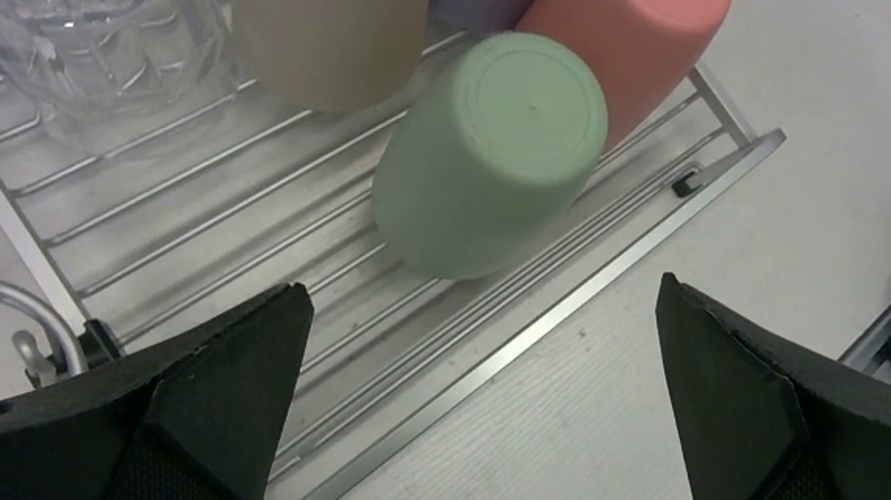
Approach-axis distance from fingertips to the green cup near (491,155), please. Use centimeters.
5.5 centimetres.
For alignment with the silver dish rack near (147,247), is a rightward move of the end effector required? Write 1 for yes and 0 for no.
0
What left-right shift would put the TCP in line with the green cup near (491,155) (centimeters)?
Right by 0.3 centimetres.
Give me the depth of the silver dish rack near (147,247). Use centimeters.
28.5 centimetres.
